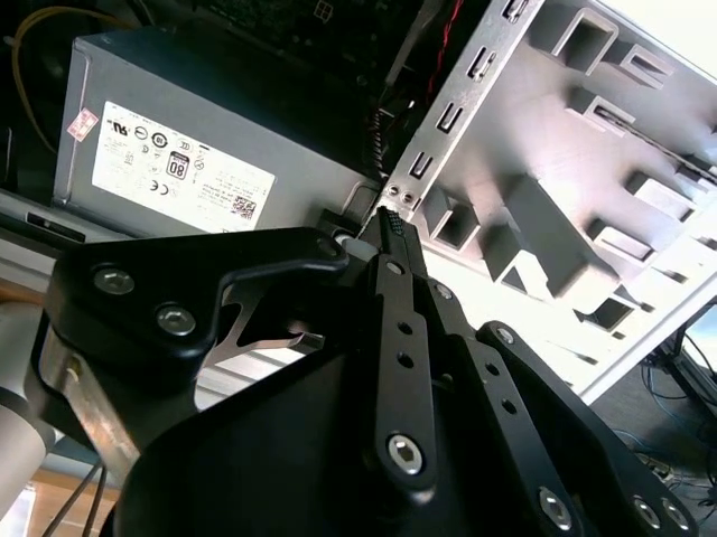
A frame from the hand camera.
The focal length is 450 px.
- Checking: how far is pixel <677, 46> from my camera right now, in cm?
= 30.6
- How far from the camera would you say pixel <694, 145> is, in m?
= 0.339
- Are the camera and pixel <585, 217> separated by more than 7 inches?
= yes
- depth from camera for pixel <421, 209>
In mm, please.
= 379
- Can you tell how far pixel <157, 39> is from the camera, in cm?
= 22.2
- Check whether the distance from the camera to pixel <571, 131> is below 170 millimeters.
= no
